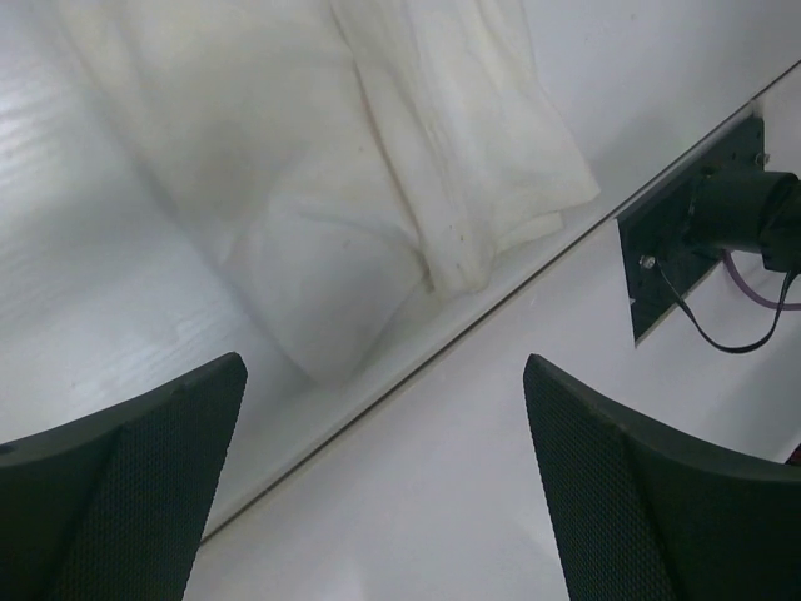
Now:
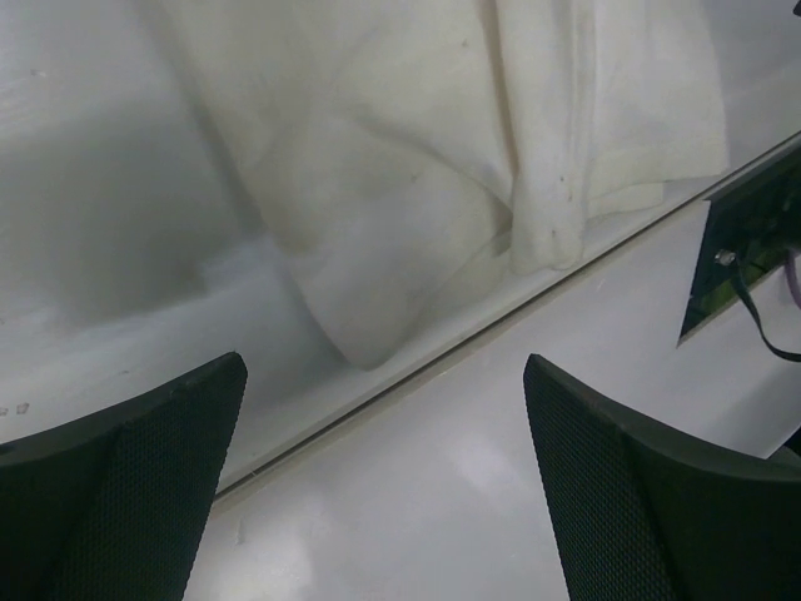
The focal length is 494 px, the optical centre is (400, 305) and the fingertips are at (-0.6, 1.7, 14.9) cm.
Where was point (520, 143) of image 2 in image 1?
[413, 208]
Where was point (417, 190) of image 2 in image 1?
[349, 253]
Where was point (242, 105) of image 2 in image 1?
[211, 218]
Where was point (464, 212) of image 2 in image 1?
[393, 263]
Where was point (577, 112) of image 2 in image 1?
[447, 181]
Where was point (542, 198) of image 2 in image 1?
[440, 243]
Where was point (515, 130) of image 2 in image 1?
[407, 200]
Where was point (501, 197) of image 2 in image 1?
[415, 248]
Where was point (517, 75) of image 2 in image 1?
[398, 164]
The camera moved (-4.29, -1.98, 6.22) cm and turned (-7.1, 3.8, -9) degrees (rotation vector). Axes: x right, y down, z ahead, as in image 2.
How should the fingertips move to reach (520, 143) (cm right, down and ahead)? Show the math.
In image 1: (413, 208)
Lens distortion: small
With the camera's turn undone = (413, 208) rotated by (7.1, -3.8, 9) degrees = (401, 144)
Shift in x = 401 - 520 = -119 px
Pixels from centre = 401 - 400 = 1 px
Depth = (focal length × move right - pixels from centre × move ahead) / shift = (494 × (-4.29) - 1 × 6.22) / (-119) = (-2119.26 - 6.22) / (-119) = -2125.48 / (-119) = 17.9 cm
Right of the camera = (x - centre x) × depth / focal length = (520 - 400) × 17.9 / 494 = 4.3 cm
Down from the camera = (y - centre y) × depth / focal length = (143 - 305) × 17.9 / 494 = -5.9 cm
From the fingertips = (right, down, depth) - fingertips = (4.3, -5.9, 17.9) - (-0.6, 1.7, 14.9) = (4.9, -7.6, 3.0) cm
Between the fingers? no
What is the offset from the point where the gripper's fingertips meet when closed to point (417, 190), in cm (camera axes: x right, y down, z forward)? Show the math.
In image 1: (349, 253)
Lens distortion: small
With the camera's turn undone = (349, 253) rotated by (7.1, -3.8, 9) degrees = (328, 179)
Shift in x = 328 - 417 = -89 px
Pixels from centre = 328 - 400 = -72 px
Depth = (focal length × move right - pixels from centre × move ahead) / shift = (494 × (-4.29) - (-72) × 6.22) / (-89) = (-2119.26 - (-447.84)) / (-89) = -1671.42 / (-89) = 18.8 cm
Right of the camera = (x - centre x) × depth / focal length = (417 - 400) × 18.8 / 494 = 0.6 cm
Down from the camera = (y - centre y) × depth / focal length = (190 - 305) × 18.8 / 494 = -4.4 cm
From the fingertips = (right, down, depth) - fingertips = (0.6, -4.4, 18.8) - (-0.6, 1.7, 14.9) = (1.2, -6.1, 3.9) cm
Between the fingers? no
